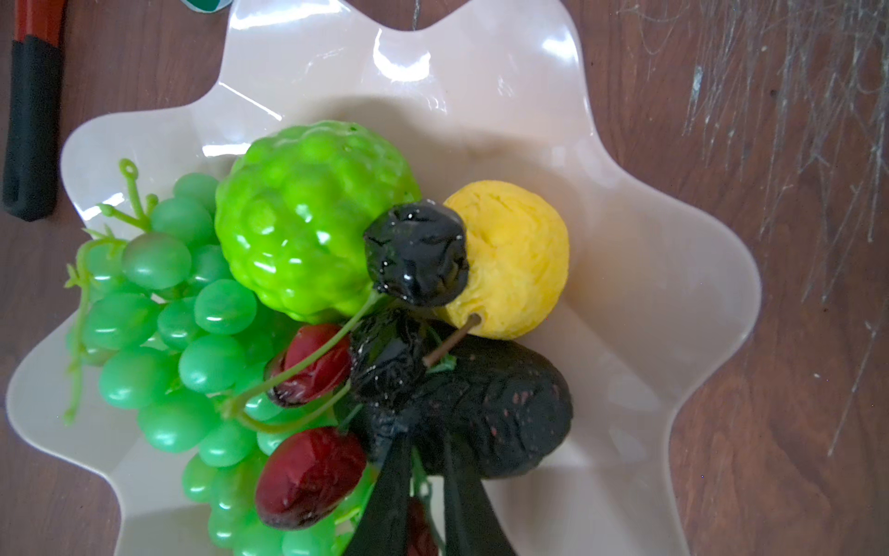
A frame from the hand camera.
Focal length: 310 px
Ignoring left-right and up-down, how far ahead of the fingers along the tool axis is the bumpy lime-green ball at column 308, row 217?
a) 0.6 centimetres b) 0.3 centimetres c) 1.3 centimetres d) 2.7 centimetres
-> d
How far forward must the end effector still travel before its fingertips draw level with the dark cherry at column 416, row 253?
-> 0.8 centimetres
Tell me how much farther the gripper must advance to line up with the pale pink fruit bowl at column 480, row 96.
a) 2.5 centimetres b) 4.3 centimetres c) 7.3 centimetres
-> c
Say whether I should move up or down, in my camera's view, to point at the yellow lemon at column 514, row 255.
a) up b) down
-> a
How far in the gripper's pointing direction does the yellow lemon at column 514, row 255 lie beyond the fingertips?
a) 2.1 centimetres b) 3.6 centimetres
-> a
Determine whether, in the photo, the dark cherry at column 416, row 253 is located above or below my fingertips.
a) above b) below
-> a
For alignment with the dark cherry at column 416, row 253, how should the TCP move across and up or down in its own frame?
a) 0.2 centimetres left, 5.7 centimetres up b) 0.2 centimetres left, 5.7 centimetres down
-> a
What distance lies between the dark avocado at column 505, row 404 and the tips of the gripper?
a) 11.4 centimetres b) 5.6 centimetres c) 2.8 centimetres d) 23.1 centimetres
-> c
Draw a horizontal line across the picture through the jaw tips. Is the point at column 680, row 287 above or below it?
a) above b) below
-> a
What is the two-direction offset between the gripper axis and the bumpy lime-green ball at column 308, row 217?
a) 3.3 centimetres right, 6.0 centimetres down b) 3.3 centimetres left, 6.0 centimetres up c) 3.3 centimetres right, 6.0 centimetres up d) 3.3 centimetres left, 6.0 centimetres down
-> b
